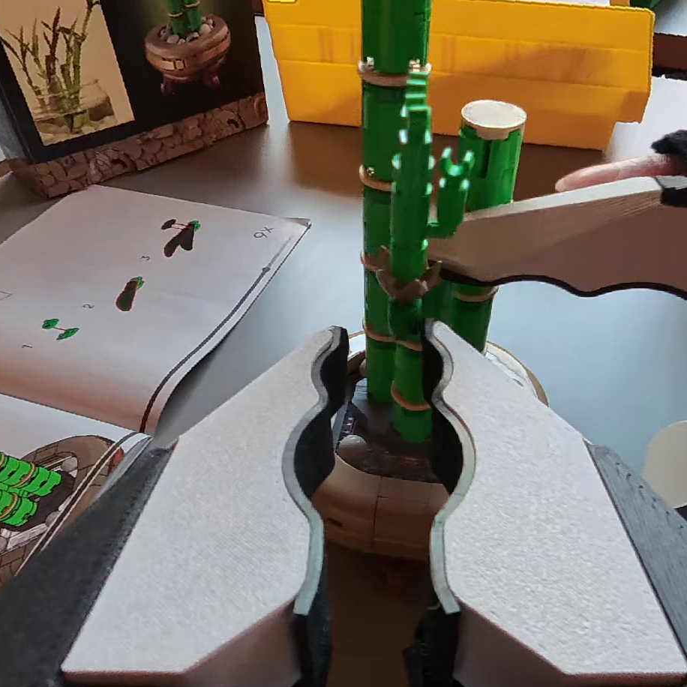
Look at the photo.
Q: Which one is more distant from the lens: the surface at <79, 152> or the surface at <371, 69>?
A: surface at <79, 152>
Q: Which one is more distant from the lens: the surface at <312, 303> or the surface at <473, 358>?
A: surface at <312, 303>
Q: Which one is more distant from the lens: the surface at <354, 234> or the surface at <633, 311>?
A: surface at <354, 234>
